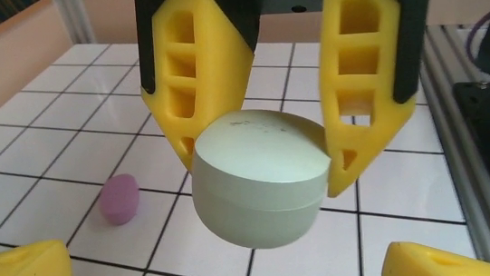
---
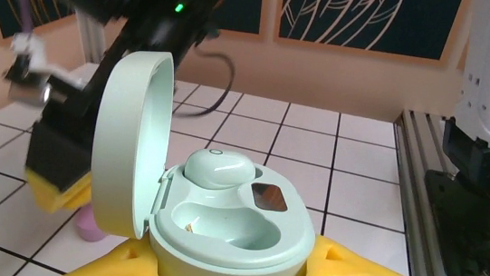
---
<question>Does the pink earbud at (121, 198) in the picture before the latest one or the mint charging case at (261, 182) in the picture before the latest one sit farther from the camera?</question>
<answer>pink earbud</answer>
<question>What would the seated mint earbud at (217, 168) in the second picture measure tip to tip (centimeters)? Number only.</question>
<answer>2.1</answer>
